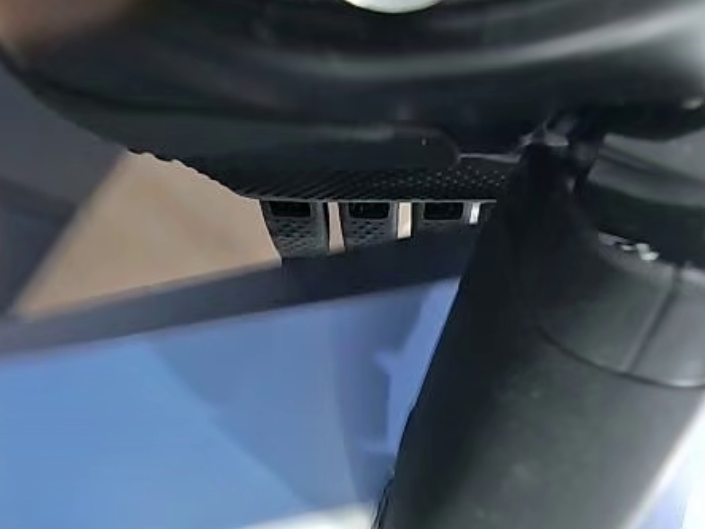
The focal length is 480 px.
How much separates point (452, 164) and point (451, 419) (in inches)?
1.46

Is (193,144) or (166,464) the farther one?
(166,464)

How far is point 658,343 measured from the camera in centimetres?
5.1

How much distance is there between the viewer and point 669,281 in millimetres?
48

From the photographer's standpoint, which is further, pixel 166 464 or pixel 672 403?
pixel 166 464

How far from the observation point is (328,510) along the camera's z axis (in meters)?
0.121

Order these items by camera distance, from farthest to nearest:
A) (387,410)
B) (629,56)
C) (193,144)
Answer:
(387,410) → (193,144) → (629,56)

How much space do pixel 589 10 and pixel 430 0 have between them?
0.014 metres

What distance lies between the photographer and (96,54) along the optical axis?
0.184 ft

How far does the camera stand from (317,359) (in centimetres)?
11.2

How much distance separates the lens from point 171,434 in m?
0.119

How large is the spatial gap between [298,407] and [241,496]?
0.093 feet

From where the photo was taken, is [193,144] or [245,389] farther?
[245,389]

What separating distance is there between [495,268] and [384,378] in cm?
5.2

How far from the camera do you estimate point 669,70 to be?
4.5 cm

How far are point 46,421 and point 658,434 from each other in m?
0.127

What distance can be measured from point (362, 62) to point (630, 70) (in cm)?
2.7

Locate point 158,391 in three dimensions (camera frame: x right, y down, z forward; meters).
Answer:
(-0.044, 0.029, 0.117)

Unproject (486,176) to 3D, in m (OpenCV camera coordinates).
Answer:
(0.020, -0.014, 0.072)

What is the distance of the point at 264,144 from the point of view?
6.3 centimetres

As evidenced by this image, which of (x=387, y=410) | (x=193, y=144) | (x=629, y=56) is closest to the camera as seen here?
(x=629, y=56)

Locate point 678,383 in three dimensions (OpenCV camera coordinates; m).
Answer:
(0.039, 0.014, 0.053)

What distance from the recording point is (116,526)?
0.412 feet
